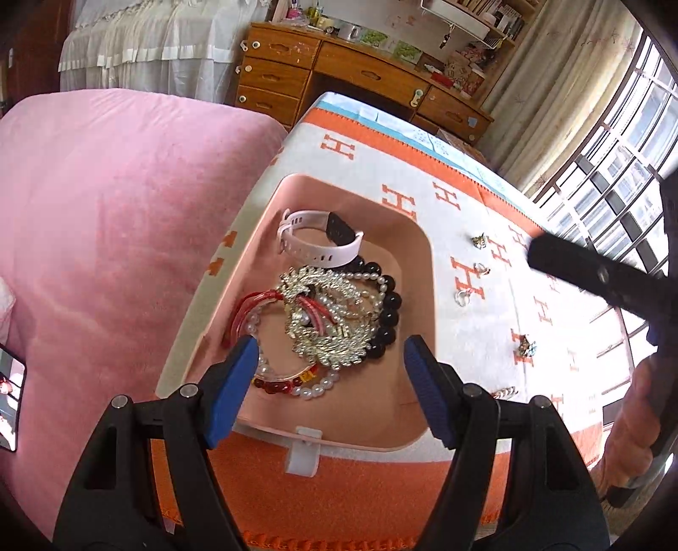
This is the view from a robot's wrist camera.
Check whether pixel x=247, y=414 lies at a greater depth than pixel x=288, y=346. Format: JSON

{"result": false}

Check whether pixel x=200, y=343 lies at a greater depth than pixel x=383, y=368. Format: JSON

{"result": false}

Check whether pixel x=173, y=273 lies at a greater depth than pixel x=251, y=356. Format: JSON

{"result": true}

I'm wondering how far pixel x=200, y=343 is from pixel x=288, y=346. (in centimeters) Format: JSON

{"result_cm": 6.9}

How far away does pixel x=259, y=296 sit from the point where this was shot (centimeters)? Format: JSON

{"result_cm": 16.2}

Checking: how far is pixel x=247, y=414 from pixel x=251, y=356 (centimeters)? Format: JSON

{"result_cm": 6.1}

how far is pixel x=259, y=296 from pixel x=173, y=273 in real life
(in centimeters) Format: JSON

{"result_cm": 21.4}

